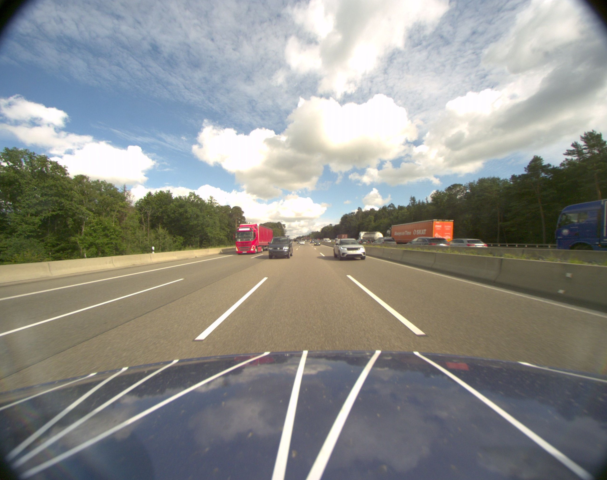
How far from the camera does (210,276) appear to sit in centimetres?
1077

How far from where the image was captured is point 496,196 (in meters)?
54.0

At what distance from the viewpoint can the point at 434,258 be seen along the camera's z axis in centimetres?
1036

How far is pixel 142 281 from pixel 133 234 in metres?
53.7

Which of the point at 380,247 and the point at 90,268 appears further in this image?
the point at 380,247

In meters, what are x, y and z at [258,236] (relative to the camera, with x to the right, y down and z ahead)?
(-6.17, -0.46, 29.61)

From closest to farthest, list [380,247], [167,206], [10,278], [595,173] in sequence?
[10,278]
[380,247]
[595,173]
[167,206]

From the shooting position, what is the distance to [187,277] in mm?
10700

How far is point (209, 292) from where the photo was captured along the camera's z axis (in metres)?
7.34

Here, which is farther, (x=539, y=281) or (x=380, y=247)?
(x=380, y=247)

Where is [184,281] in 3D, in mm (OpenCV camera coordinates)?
(-5351, 1867, 9734)

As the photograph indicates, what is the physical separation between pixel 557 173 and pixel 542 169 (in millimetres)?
2250

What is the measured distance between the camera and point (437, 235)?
2715 centimetres

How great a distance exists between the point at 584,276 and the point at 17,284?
64.4 feet

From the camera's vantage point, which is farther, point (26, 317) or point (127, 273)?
point (127, 273)

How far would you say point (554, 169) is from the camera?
41.0 metres

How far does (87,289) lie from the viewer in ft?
28.3

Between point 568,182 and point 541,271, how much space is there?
55.8 meters

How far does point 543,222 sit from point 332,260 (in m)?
53.1

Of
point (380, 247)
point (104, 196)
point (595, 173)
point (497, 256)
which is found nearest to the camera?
point (497, 256)

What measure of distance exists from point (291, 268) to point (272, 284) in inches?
183

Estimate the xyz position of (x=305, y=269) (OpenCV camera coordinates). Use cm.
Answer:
(15, 171, 1268)

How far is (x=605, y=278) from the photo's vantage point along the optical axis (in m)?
4.37
